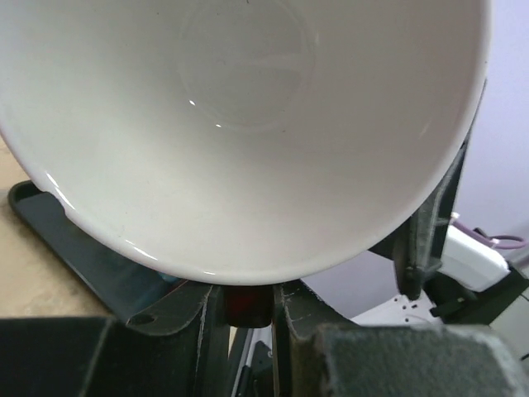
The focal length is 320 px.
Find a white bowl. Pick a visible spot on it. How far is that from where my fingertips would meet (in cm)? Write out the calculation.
Where the fingertips would meet: pixel (251, 254), depth: about 14.8 cm
White bowl: pixel (230, 141), depth: about 13.6 cm
Forward = object depth - fingertip depth = 13.6 - 14.8 = -1.2 cm
Right of the fingertips: about -0.8 cm
Down from the fingertips: about -5.0 cm
Distance = sqrt(forward^2 + right^2 + down^2) = sqrt((-1.2)^2 + (-0.8)^2 + (-5.0)^2) = 5.2 cm
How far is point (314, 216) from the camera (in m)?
0.11
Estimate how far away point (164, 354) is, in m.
0.05
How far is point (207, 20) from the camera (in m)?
0.13
